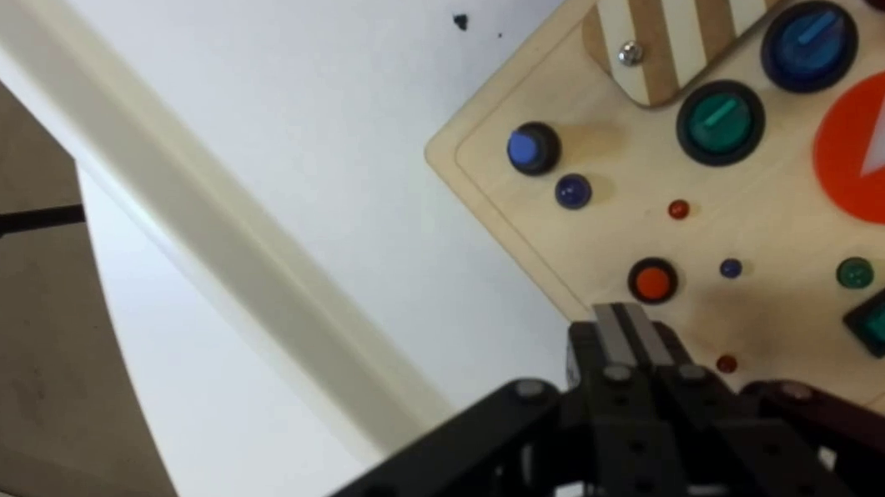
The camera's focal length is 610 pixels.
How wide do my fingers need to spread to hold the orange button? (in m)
0.014 m

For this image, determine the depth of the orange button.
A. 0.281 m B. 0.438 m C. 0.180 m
C. 0.180 m

